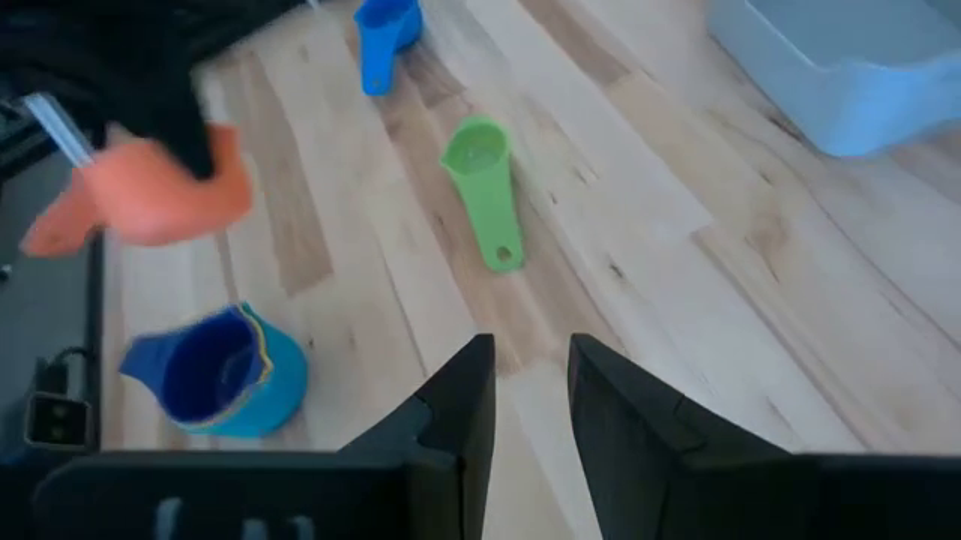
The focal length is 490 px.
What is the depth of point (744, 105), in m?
0.353
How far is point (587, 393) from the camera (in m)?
0.091
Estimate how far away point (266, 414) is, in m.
0.324
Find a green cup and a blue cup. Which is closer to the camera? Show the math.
Green cup: pixel (475, 159), depth: about 39.5 cm
Blue cup: pixel (221, 368), depth: about 35.7 cm
Comparison: 35.7 < 39.5
Closer to the camera: blue cup
